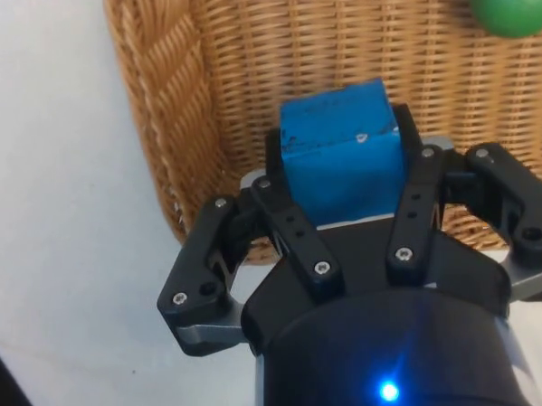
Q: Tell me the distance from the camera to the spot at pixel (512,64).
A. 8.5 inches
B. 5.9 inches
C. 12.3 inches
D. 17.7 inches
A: C
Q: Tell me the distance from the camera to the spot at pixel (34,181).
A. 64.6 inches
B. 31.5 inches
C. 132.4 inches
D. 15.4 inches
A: D
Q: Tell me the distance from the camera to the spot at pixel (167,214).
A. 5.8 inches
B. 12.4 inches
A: B
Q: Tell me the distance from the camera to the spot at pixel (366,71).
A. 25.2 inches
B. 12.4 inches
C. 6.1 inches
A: B
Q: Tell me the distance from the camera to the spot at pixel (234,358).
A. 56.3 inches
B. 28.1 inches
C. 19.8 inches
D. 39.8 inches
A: C
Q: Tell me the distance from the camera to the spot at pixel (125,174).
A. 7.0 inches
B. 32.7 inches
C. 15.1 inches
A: C
